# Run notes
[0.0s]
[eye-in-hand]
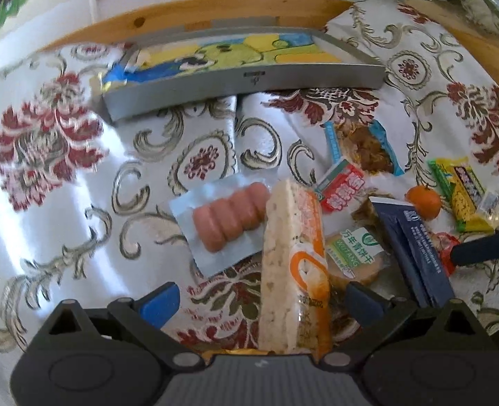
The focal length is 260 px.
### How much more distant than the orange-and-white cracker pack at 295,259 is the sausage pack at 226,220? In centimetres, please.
5.2

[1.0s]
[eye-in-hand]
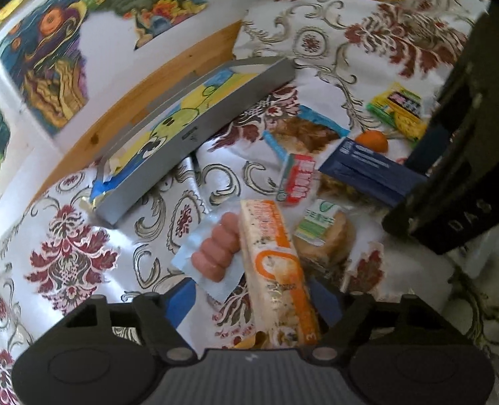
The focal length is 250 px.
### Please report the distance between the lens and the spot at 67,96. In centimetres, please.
43.9

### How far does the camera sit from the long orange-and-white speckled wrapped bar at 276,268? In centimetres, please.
15.5

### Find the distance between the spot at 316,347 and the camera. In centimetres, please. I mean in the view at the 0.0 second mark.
11.6

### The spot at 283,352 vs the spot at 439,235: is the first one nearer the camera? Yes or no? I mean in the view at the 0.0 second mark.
Yes.

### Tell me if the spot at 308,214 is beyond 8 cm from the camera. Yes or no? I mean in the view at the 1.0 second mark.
Yes.

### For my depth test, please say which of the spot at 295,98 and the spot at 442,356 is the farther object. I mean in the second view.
spot at 295,98

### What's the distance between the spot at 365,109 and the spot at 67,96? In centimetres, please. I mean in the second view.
62.5

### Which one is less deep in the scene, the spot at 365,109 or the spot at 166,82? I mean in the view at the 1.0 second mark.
spot at 365,109

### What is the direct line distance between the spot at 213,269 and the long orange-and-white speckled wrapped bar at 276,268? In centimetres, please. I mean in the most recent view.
8.0

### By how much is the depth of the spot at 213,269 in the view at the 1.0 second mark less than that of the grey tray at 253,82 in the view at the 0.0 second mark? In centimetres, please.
5.1

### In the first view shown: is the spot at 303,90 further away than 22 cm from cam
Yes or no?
Yes.

